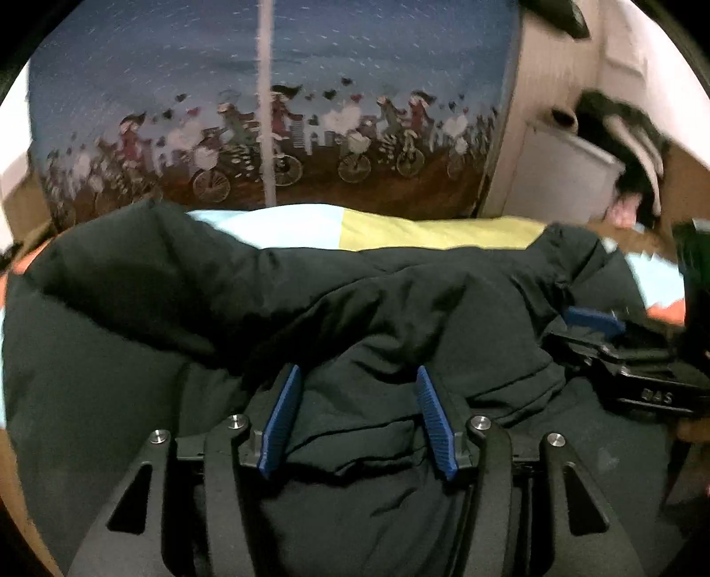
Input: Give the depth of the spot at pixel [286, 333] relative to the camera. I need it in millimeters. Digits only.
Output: 105
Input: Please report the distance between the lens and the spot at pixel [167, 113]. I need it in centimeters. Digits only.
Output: 38.8
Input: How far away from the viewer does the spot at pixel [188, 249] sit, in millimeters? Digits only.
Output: 99
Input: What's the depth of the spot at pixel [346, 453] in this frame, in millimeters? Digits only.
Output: 81
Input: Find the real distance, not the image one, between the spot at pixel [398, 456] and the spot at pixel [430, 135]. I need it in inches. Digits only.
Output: 31.7
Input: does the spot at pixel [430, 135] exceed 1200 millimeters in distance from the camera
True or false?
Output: false
